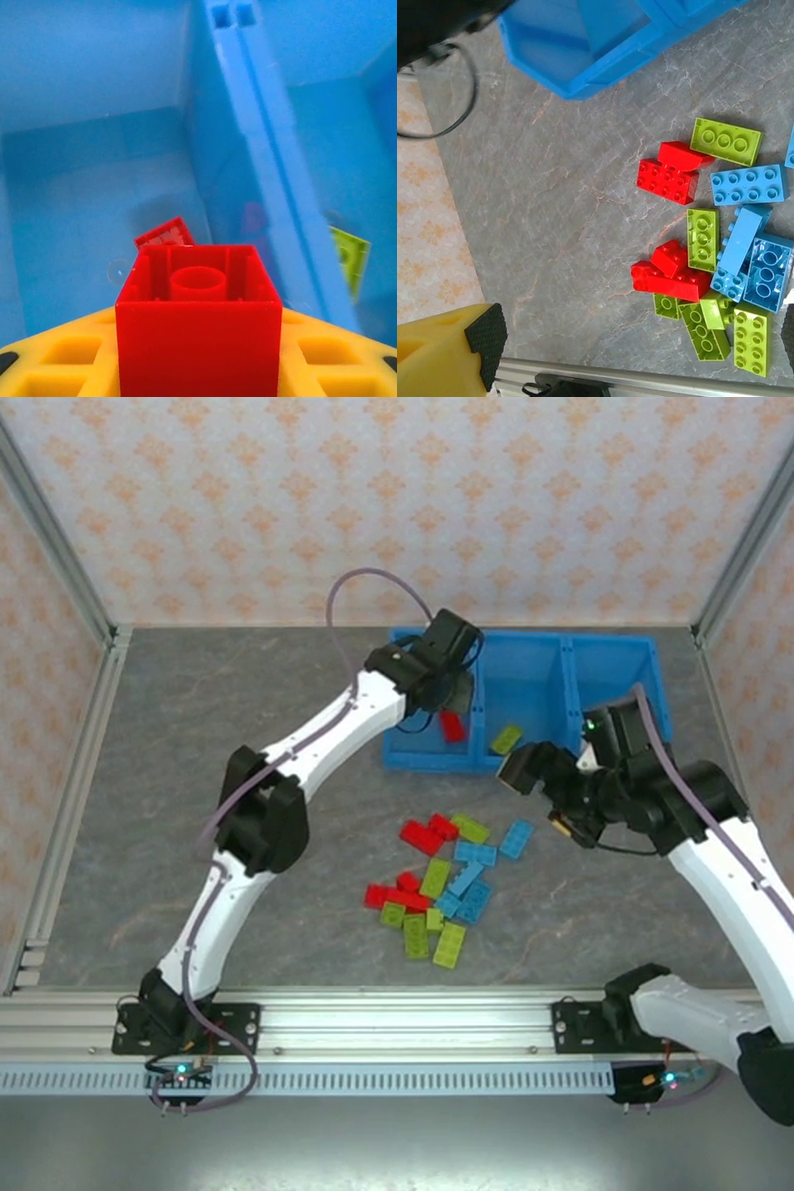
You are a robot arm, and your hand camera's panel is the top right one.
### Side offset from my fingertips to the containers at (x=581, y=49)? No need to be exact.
Something like 72 mm to the left.

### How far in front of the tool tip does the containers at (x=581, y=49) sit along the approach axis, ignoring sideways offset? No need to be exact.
Approx. 345 mm.

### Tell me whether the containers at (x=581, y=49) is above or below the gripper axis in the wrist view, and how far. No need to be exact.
Around 62 mm up, I think.

